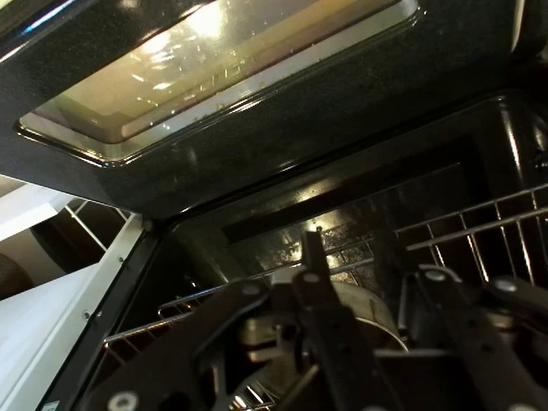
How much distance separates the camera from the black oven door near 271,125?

The black oven door near 271,125 sits about 51.8 cm away.

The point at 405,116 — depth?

It's 56.5 cm away.

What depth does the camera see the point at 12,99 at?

It's roughly 38.0 cm from the lens.

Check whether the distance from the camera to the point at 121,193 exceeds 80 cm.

Nope

